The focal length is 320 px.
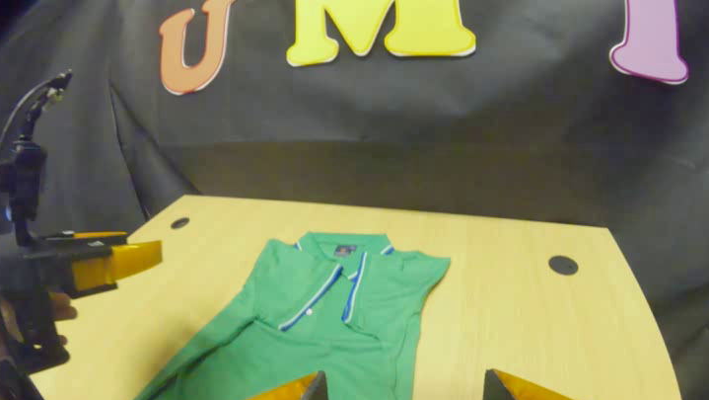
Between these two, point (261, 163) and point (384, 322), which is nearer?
point (384, 322)

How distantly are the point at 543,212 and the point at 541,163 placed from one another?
0.443 ft

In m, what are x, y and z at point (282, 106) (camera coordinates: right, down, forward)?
(-0.151, -0.217, 0.612)

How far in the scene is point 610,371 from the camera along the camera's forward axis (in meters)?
0.230

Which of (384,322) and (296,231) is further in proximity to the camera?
(296,231)

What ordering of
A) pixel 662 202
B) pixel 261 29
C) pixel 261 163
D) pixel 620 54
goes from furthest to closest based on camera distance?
pixel 261 163, pixel 261 29, pixel 662 202, pixel 620 54

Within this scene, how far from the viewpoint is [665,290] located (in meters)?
0.406

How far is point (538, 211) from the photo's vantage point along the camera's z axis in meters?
0.563

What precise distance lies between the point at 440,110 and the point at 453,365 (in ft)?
1.439

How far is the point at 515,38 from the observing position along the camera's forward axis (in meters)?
0.387

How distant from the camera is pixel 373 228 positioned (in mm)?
627

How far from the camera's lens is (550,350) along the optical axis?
0.956ft

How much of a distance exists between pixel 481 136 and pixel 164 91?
793 mm

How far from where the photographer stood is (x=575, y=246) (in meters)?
0.486

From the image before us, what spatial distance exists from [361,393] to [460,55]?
0.548 meters

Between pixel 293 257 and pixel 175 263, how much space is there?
0.269 metres

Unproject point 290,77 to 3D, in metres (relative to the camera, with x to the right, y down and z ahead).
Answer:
(-0.133, -0.273, 0.575)

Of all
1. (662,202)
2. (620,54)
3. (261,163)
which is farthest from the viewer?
(261,163)

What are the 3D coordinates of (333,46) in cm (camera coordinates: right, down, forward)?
(-4.8, -31.5, 51.4)

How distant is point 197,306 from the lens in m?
0.439

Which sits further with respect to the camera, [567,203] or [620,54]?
[567,203]

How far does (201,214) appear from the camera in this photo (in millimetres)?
769

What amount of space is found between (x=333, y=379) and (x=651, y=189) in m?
0.644
